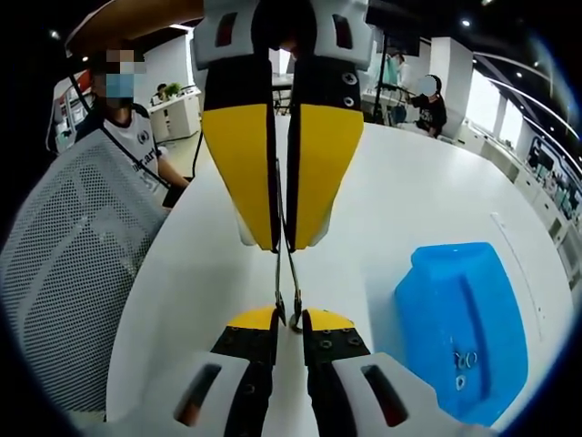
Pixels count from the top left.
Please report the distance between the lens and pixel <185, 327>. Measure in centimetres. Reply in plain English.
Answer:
Pixel <185, 327> lies at roughly 12.2 cm from the camera.
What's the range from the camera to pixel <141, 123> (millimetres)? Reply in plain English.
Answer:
The distance between the lens and pixel <141, 123> is 474 mm.
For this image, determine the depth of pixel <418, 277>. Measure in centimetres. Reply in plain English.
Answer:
The distance from the camera to pixel <418, 277> is 10.9 cm.
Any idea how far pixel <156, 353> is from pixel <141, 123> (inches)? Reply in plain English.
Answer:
The straight-line distance between pixel <156, 353> and pixel <141, 123> is 29.7 in.
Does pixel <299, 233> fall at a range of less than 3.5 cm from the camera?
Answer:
No.
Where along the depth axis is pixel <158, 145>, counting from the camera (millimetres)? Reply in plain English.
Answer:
Measured from the camera, pixel <158, 145> is 2536 mm away.
